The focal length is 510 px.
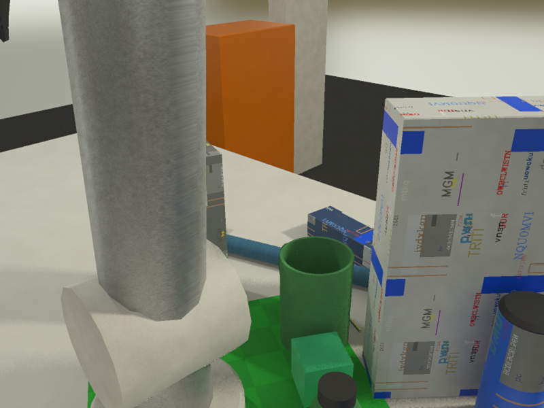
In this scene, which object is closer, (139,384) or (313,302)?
(139,384)

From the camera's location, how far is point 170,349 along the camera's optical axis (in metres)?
0.361

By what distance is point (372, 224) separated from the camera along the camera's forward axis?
31.78 inches

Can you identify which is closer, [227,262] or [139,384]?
[139,384]

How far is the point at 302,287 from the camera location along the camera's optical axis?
1.644ft

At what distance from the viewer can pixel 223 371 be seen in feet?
1.563

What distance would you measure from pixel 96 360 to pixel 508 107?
0.361m

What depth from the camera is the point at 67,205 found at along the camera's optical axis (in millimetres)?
879

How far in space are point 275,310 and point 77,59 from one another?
1.358ft

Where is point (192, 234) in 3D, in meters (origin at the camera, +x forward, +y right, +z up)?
(0.341, -0.053, -0.021)

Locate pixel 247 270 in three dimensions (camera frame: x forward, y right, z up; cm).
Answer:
(69.2, -3.4, -9.0)

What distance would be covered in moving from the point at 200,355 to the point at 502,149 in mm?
274

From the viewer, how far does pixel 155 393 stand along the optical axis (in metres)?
0.372

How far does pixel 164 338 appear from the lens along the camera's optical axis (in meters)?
0.357

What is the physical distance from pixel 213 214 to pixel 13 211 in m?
0.481

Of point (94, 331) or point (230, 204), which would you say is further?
point (230, 204)

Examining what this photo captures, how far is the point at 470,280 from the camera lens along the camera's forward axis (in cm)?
43.1
